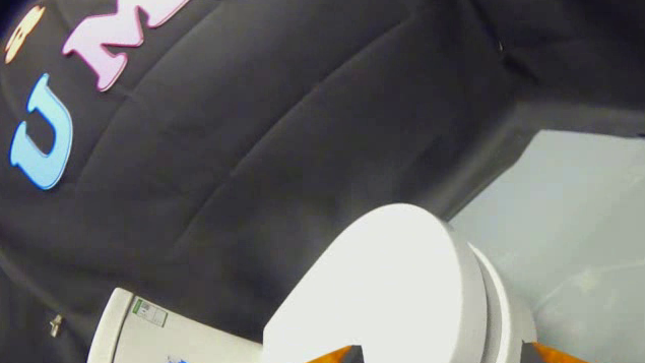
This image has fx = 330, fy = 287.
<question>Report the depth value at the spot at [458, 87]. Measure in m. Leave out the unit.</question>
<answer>0.820</answer>
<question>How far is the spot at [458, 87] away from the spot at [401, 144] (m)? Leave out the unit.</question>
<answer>0.239</answer>
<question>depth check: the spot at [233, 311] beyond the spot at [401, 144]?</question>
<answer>Yes.</answer>
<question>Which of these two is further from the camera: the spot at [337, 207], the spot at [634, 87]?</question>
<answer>spot at [337, 207]</answer>
